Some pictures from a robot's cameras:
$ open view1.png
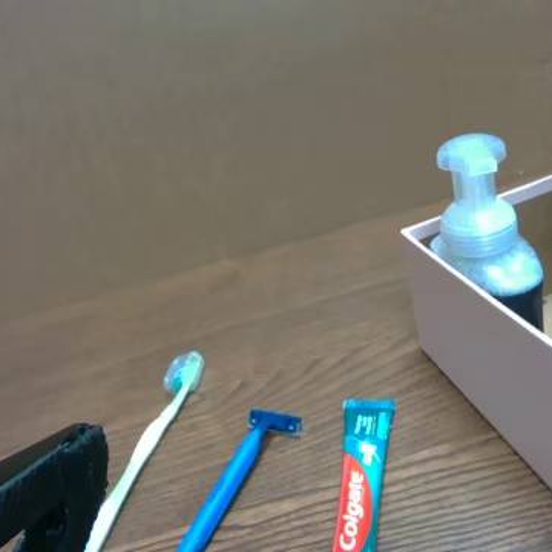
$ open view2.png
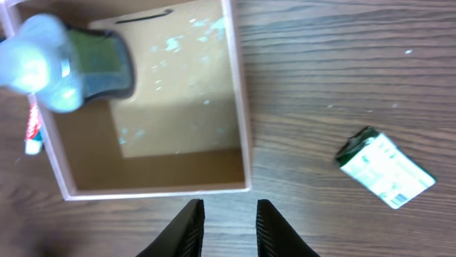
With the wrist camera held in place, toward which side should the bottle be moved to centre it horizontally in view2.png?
right
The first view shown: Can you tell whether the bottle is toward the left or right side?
right
